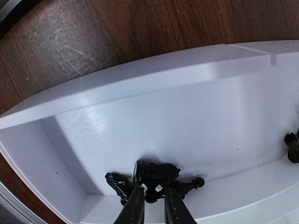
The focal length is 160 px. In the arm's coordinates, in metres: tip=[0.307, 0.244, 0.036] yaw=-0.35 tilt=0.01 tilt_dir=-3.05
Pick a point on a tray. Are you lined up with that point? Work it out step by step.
Tray: at (140, 117)
Spot straight below the gripper: (154, 193)
Error right in the image ≈ -0.007 m
Error up in the image ≈ 0.048 m
Image right, in the arm's axes = (cos(yaw), sin(yaw)) = (cos(-0.35), sin(-0.35)) = (0.939, -0.343)
Image up, in the arm's axes = (-sin(yaw), cos(yaw)) = (0.343, 0.939)
Move = error right · image right + error up · image up = -0.007 · (0.939, -0.343) + 0.048 · (0.343, 0.939) = (0.010, 0.047) m
New position = tip + move = (0.307, 0.244) + (0.010, 0.047) = (0.317, 0.291) m
Length of the move = √(0.010² + 0.047²) = 0.048 m
Lined up (within 0.02 m)? 0.048 ≥ 0.02, so no
